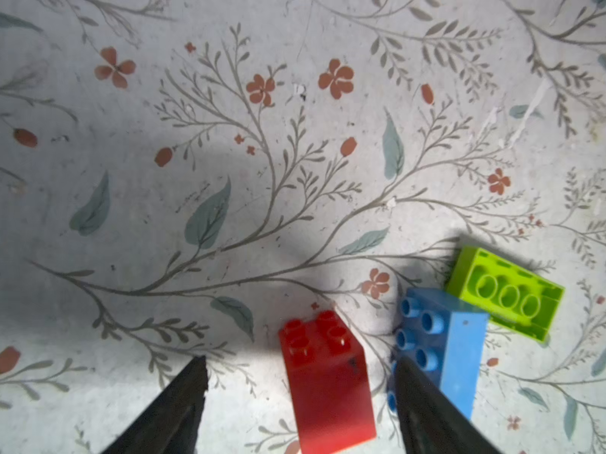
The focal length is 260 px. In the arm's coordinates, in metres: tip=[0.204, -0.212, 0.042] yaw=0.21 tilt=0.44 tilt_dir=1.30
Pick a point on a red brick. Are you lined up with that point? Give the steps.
Red brick: at (325, 377)
Spot straight below the gripper: (298, 369)
Error right in the image ~ 0.010 m
Error up in the image ~ -0.004 m
Image right, in the arm's axes = (cos(yaw), sin(yaw)) = (cos(0.21), sin(0.21)) = (0.978, 0.208)
Image up, in the arm's axes = (-sin(yaw), cos(yaw)) = (-0.208, 0.978)
Move = error right * image right + error up * image up = 0.010 * (0.978, 0.208) + (-0.004) * (-0.208, 0.978) = (0.011, -0.002) m
Goal = tip + move = (0.204, -0.212) + (0.011, -0.002) = (0.215, -0.214) m
Distance to move = sqrt(0.011**2 + (-0.002)**2) = 0.011 m
Lined up (within 0.02 m)? 0.011 < 0.02, so yes
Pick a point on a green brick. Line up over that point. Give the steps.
Green brick: at (506, 293)
Spot straight below the gripper: (298, 369)
Error right in the image ~ 0.121 m
Error up in the image ~ 0.011 m
Image right, in the arm's axes = (cos(yaw), sin(yaw)) = (cos(0.21), sin(0.21)) = (0.978, 0.208)
Image up, in the arm's axes = (-sin(yaw), cos(yaw)) = (-0.208, 0.978)
Move = error right * image right + error up * image up = 0.121 * (0.978, 0.208) + 0.011 * (-0.208, 0.978) = (0.116, 0.036) m
Goal = tip + move = (0.204, -0.212) + (0.116, 0.036) = (0.320, -0.176) m
Distance to move = sqrt(0.116**2 + 0.036**2) = 0.121 m
Already lined up (within 0.02 m)? 0.121 >= 0.02, so no
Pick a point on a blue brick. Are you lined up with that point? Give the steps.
Blue brick: at (446, 354)
Spot straight below the gripper: (298, 369)
Error right in the image ~ 0.064 m
Error up in the image ~ -0.002 m
Image right, in the arm's axes = (cos(yaw), sin(yaw)) = (cos(0.21), sin(0.21)) = (0.978, 0.208)
Image up, in the arm's axes = (-sin(yaw), cos(yaw)) = (-0.208, 0.978)
Move = error right * image right + error up * image up = 0.064 * (0.978, 0.208) + (-0.002) * (-0.208, 0.978) = (0.063, 0.011) m
Goal = tip + move = (0.204, -0.212) + (0.063, 0.011) = (0.267, -0.201) m
Distance to move = sqrt(0.063**2 + 0.011**2) = 0.064 m
Lined up (within 0.02 m)? 0.064 >= 0.02, so no
